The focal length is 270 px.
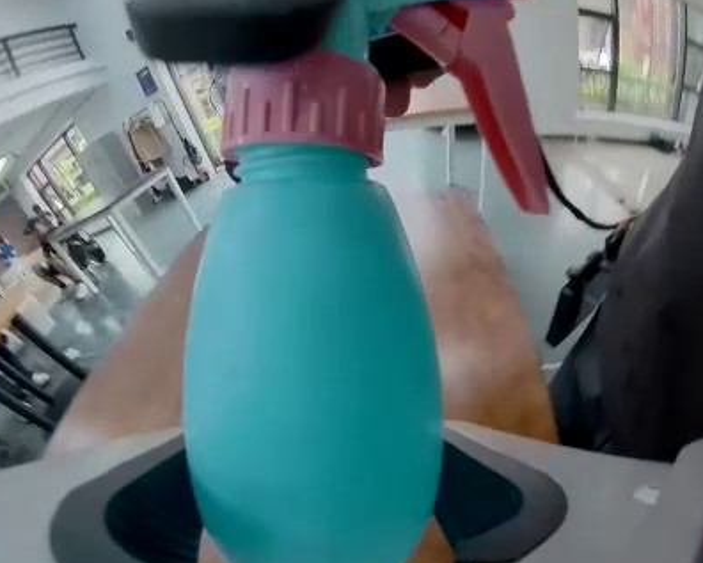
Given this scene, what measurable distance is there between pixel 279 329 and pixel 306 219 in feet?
0.092

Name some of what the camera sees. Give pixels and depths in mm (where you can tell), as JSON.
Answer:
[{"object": "teal spray bottle", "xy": [315, 380], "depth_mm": 60}, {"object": "pink collar", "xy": [299, 109], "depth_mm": 65}, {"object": "red trigger", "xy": [510, 96]}]

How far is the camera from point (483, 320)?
0.882 feet

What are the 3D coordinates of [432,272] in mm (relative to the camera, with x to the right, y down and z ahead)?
(103, -12, 338)

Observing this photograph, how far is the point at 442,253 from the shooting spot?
36.4 centimetres

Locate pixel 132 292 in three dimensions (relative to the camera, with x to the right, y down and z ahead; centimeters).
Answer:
(-187.2, 7.4, 186.7)

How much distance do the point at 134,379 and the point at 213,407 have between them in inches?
12.97

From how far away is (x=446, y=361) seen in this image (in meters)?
0.243

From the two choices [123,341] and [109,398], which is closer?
[109,398]

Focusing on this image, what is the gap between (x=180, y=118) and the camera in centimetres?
333.2

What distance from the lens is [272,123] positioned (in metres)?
0.066

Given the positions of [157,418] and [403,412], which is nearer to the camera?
[403,412]

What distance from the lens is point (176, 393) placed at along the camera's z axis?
0.247m

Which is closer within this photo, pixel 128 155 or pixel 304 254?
pixel 304 254

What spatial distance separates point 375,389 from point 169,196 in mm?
5154

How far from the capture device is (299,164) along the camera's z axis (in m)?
0.069

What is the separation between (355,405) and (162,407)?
0.291 meters

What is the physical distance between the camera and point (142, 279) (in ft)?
6.497
